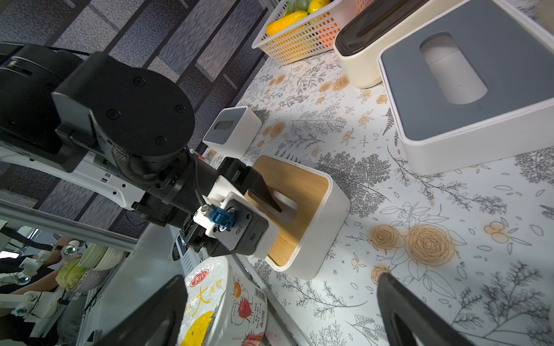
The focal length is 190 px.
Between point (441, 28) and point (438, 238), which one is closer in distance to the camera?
point (438, 238)

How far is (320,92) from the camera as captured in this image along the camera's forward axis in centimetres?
43.0

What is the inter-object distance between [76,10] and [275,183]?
2.333ft

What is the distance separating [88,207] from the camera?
64.7cm

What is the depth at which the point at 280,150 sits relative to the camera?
1.377 feet

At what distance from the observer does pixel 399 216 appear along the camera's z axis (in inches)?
8.73

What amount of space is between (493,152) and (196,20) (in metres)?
0.836

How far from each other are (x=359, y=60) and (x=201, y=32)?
24.65 inches

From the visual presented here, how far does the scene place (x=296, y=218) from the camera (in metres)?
0.234

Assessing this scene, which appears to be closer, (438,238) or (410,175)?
(438,238)

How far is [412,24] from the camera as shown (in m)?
0.273

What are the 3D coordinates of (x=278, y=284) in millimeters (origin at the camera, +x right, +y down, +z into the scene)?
(-2, 146, 276)

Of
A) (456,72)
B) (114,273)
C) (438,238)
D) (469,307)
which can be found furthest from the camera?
(114,273)

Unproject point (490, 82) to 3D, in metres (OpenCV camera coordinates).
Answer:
(0.192, -0.078, 0.175)

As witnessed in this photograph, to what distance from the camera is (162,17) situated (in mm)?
613

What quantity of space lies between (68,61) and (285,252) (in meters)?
0.248

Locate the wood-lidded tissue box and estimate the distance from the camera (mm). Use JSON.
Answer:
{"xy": [303, 182], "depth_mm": 257}

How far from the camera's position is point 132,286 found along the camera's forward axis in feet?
1.863
